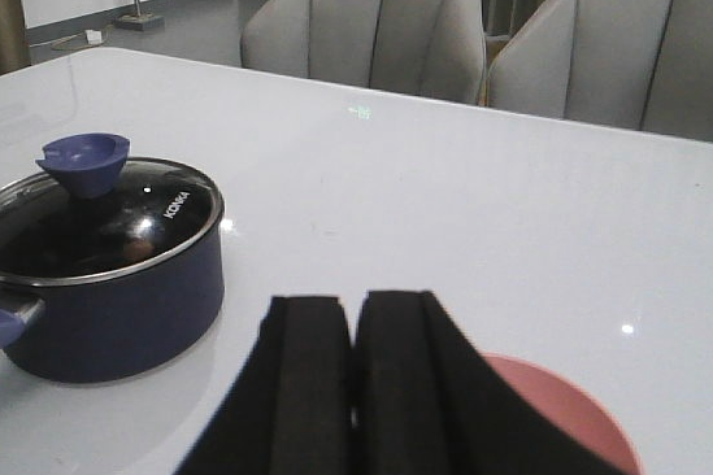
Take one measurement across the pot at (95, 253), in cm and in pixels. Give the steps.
Actual size ≈ 16.7 cm
Edges: (61, 380), (105, 133)
Apparent size = √((105 - 61)² + (380 - 133)²) = 251 px
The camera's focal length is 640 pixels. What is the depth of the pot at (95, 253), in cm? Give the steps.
Distance = focal length · actual size / apparent size = 640 · 16.7 / 251 = 42.6 cm
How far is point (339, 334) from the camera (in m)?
0.10
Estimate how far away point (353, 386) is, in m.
0.10
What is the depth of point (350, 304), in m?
0.50
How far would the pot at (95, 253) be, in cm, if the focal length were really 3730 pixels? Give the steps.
Distance = focal length · actual size / apparent size = 3730 · 16.7 / 251 = 248.2 cm
